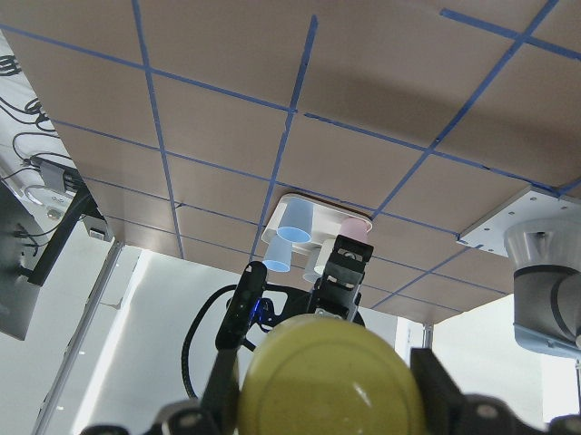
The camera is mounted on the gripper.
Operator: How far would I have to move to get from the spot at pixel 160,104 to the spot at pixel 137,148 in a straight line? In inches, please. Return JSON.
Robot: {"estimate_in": 7.4}
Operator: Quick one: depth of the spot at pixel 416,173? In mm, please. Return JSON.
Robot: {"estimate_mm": 773}
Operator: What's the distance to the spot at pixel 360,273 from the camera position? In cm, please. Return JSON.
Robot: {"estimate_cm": 32.1}
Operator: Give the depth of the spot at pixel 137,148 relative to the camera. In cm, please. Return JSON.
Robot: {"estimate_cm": 90.3}
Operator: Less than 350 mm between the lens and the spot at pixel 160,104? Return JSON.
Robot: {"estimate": false}
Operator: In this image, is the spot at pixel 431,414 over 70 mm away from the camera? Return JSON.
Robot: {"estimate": true}
